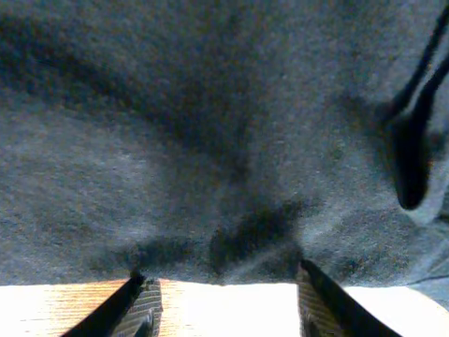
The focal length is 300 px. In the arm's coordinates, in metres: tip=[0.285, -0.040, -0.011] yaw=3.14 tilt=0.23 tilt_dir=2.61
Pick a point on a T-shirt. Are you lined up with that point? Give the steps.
T-shirt: pixel (196, 140)
Going straight down, the gripper lands at: (225, 268)
Gap right in the image ≈ -0.007 m
Gap up in the image ≈ 0.045 m
Image right, in the arm's axes = (cos(yaw), sin(yaw)) = (cos(3.14), sin(3.14)) = (-1.000, 0.002)
Image up, in the arm's axes = (-sin(yaw), cos(yaw)) = (-0.002, -1.000)
Move = gap right × image right + gap up × image up = -0.007 × (-1.000, 0.002) + 0.045 × (-0.002, -1.000) = (0.007, -0.045) m
Goal = tip + move = (0.285, -0.040) + (0.007, -0.045) = (0.292, -0.085) m
Distance to move = √(0.007² + (-0.045)²) = 0.046 m
Lined up (within 0.02 m)? 0.046 ≥ 0.02, so no
